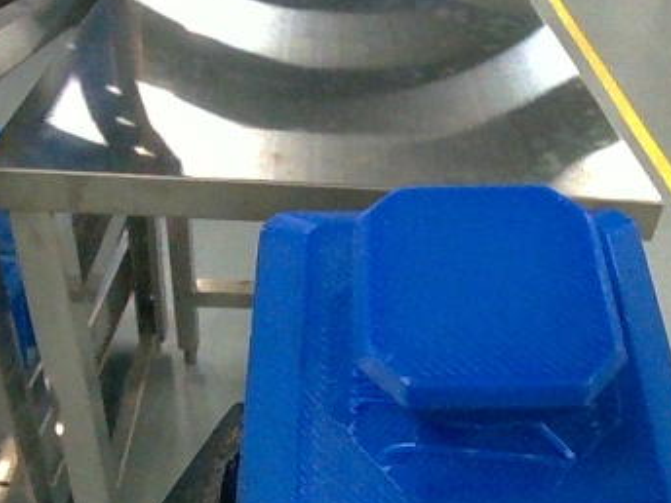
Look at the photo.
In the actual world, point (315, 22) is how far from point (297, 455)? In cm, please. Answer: 89.6 cm
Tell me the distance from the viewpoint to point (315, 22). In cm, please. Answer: 92.0 cm
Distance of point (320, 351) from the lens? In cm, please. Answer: 7.6 cm
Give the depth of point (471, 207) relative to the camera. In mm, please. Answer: 78 mm
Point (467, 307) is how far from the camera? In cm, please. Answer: 6.9 cm
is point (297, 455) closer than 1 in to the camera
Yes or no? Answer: no
